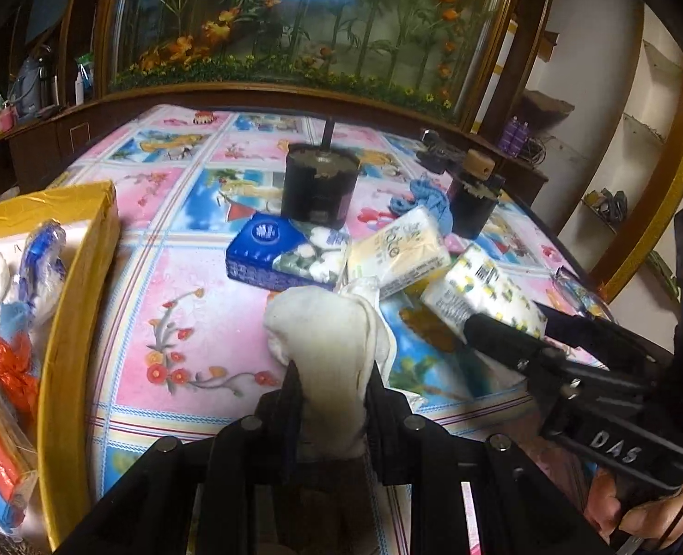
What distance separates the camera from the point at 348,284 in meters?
0.16

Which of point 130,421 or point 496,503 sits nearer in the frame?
point 496,503

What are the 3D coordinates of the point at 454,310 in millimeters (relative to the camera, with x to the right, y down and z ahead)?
(58, 16, 137)

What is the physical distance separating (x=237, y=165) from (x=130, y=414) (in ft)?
0.94

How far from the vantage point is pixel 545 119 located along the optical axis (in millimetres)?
1165

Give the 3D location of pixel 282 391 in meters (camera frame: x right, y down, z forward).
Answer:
(-0.020, 0.039, 0.091)

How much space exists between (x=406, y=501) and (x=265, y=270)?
15.1 cm

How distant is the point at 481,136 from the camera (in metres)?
1.36

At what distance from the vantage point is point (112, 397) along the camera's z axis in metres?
0.10

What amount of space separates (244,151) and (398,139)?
1.214 feet

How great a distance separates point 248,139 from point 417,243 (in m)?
0.34

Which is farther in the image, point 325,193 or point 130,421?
point 325,193

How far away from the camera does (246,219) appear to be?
229 millimetres

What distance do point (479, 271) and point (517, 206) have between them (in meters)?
0.45

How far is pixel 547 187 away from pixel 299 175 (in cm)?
177.0

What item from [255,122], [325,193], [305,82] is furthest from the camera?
[305,82]

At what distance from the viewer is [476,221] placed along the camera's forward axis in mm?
288

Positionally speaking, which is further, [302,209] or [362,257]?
[302,209]

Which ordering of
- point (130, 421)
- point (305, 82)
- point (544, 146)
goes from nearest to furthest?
1. point (130, 421)
2. point (305, 82)
3. point (544, 146)

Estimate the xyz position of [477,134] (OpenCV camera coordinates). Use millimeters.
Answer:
(794, -846, 1377)

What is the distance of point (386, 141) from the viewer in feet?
1.72

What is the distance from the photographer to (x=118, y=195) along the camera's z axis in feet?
0.71

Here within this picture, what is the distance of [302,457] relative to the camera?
0.362ft
